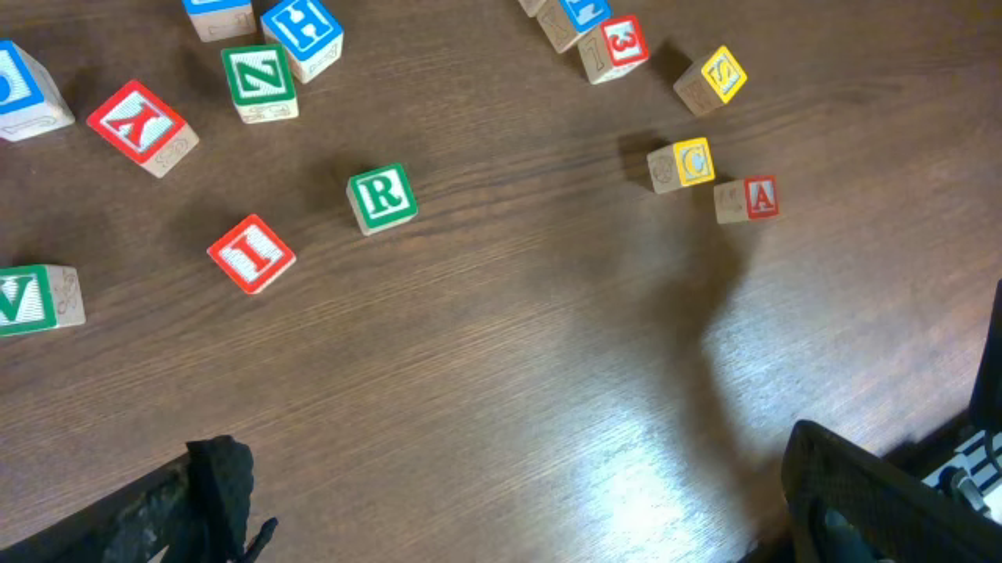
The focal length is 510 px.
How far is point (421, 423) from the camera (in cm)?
31.4
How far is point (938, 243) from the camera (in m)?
0.48
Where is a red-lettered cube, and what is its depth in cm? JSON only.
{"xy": [252, 255], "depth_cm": 25.7}
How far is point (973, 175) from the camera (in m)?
0.50
